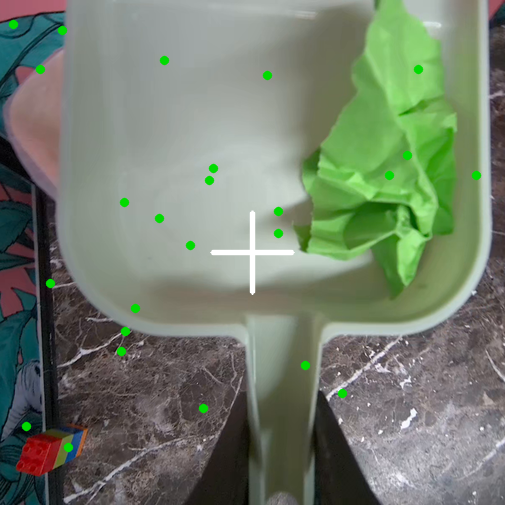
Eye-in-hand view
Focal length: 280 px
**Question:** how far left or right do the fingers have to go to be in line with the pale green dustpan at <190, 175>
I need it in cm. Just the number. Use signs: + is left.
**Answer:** +3.1

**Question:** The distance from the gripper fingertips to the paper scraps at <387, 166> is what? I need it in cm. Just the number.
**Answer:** 8.4

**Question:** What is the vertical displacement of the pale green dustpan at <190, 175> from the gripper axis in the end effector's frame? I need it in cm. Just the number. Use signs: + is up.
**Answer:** +6.2

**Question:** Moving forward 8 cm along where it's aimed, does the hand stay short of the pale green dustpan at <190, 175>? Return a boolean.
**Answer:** false

